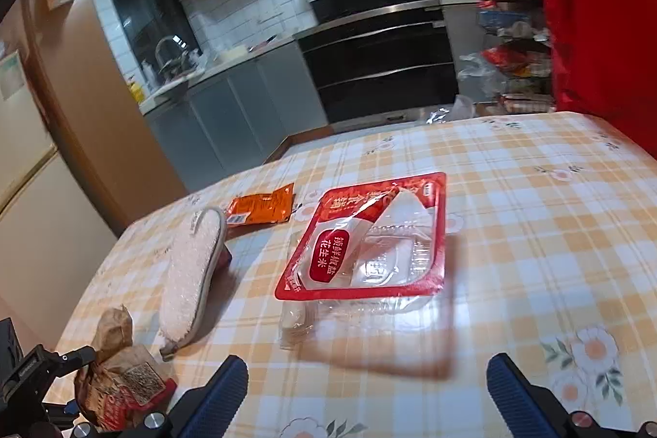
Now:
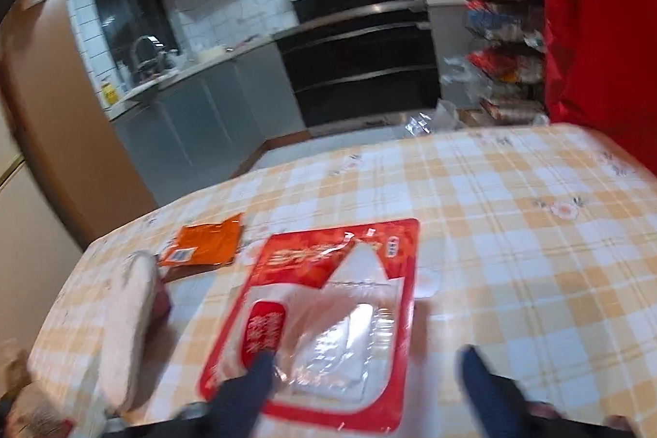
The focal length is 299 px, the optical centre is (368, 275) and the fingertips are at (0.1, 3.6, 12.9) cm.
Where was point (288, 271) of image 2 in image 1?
[347, 210]
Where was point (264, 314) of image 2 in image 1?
[331, 239]
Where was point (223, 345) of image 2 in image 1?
[297, 263]
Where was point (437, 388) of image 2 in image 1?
[465, 292]
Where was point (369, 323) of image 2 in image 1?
[410, 251]
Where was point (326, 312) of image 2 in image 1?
[374, 246]
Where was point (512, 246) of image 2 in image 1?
[518, 199]
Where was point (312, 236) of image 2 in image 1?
[363, 187]
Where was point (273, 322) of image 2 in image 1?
[337, 244]
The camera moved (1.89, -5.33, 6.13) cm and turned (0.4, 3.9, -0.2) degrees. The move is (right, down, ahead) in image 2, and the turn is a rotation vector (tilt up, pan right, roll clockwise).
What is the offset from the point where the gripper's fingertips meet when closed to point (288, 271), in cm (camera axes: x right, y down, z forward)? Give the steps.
Same point in image 1: (347, 210)
Lens distortion: small
Corrected for the turn = (347, 210) rotated by (-0.4, -3.9, 0.2) degrees = (327, 212)
Shift in y = 212 - 271 = -59 px
Pixels from centre = 212 - 275 = -63 px
Depth = (focal length * move down - pixels from centre * move ahead) / shift = (299 * (-5.33) - (-63) * 6.13) / (-59) = (-1593.67 - (-386.19)) / (-59) = -1207.48 / (-59) = 20.5 cm
Right of the camera: about -5.7 cm
Down from the camera: about -0.3 cm
From the fingertips = (right, down, depth) - fingertips = (-5.7, -0.3, 20.5) - (0.1, 3.6, 12.9) = (-5.8, -3.9, 7.6) cm
Would the fingertips close on that exact spot? no
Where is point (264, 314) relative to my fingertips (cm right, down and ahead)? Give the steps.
Same point in image 1: (331, 239)
Lens distortion: small
Corrected for the turn = (331, 239) rotated by (-0.4, -3.9, 0.2) degrees = (310, 241)
Shift in y = 241 - 314 = -73 px
Pixels from centre = 241 - 275 = -34 px
Depth = (focal length * move down - pixels from centre * move ahead) / shift = (299 * (-5.33) - (-34) * 6.13) / (-73) = (-1593.67 - (-208.42)) / (-73) = -1385.25 / (-73) = 19.0 cm
Right of the camera: about -6.9 cm
Down from the camera: about 2.6 cm
From the fingertips = (right, down, depth) - fingertips = (-6.9, 2.6, 19.0) - (0.1, 3.6, 12.9) = (-7.0, -1.0, 6.1) cm
Would the fingertips close on that exact spot? no
